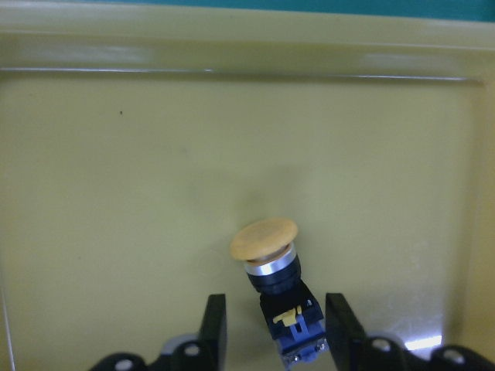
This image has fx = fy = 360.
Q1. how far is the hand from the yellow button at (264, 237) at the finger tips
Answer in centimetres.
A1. The yellow button at (264, 237) sits 4.1 cm from the gripper's fingertips.

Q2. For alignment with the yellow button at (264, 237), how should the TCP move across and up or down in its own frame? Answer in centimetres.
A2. To line the gripper up with the yellow button at (264, 237) in its own frame, it should move 0.4 cm left and 2.7 cm up.

